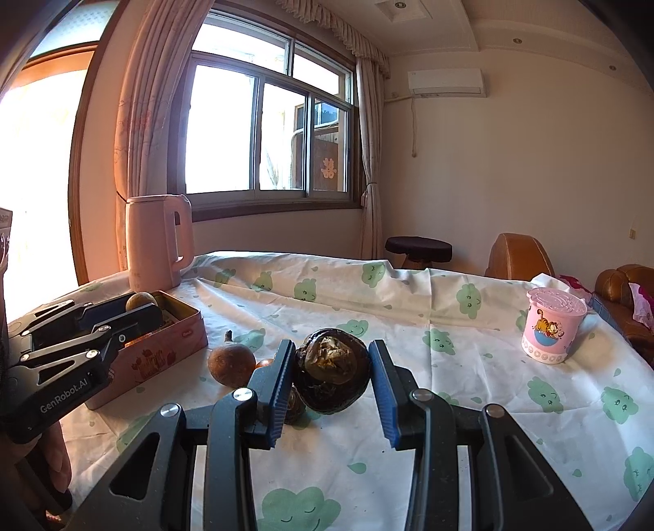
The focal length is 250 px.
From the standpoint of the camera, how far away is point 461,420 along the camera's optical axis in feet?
0.209

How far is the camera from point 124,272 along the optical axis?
1.665 feet

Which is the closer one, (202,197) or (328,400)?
(328,400)

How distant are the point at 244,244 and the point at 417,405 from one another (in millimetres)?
1539

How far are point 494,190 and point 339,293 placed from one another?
7.415ft

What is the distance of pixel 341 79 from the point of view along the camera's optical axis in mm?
2010

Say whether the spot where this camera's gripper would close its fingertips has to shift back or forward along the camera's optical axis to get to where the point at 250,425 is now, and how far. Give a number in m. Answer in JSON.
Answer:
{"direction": "back", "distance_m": 0.064}

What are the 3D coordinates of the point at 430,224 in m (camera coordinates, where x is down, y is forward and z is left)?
(-0.571, 2.346, -1.016)

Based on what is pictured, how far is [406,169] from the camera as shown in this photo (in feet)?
7.643

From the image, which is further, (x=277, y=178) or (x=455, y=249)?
(x=455, y=249)

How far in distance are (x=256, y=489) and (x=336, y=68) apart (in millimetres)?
2863

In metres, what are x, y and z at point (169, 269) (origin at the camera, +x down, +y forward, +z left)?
(-0.026, 0.483, 0.362)

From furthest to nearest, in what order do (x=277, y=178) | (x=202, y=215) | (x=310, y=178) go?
(x=310, y=178)
(x=277, y=178)
(x=202, y=215)

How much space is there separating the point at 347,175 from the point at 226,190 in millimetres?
1295

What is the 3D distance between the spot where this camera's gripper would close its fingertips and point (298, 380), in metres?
0.029

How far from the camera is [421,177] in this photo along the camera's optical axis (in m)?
2.266

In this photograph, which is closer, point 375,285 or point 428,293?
point 428,293

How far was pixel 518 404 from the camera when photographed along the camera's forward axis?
0.186m

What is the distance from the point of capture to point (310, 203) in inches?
73.10

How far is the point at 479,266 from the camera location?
214.2 centimetres

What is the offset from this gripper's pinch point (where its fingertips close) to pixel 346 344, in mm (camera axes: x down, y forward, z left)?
(-9, -21, -6)

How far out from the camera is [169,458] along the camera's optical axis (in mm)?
43

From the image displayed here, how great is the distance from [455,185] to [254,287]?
2.320 m

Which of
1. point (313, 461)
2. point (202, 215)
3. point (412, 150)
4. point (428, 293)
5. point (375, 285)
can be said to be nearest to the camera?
point (313, 461)

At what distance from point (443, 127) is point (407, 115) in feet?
1.366

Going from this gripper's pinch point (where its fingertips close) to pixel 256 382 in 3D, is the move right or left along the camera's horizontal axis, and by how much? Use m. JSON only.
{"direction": "left", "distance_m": 0.029}

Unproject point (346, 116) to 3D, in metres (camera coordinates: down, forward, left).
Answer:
(-1.615, 2.066, -0.162)
